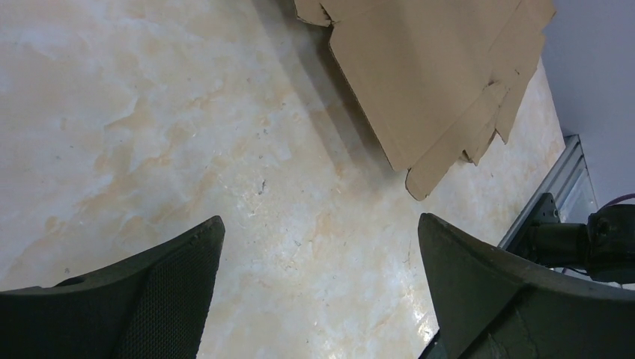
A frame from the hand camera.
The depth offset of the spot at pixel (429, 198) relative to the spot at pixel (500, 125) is -6.0 centimetres.
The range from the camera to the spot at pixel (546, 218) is 50.1 centimetres.
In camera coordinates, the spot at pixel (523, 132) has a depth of 50.2 centimetres.
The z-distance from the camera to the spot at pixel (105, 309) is 6.6 centimetres.
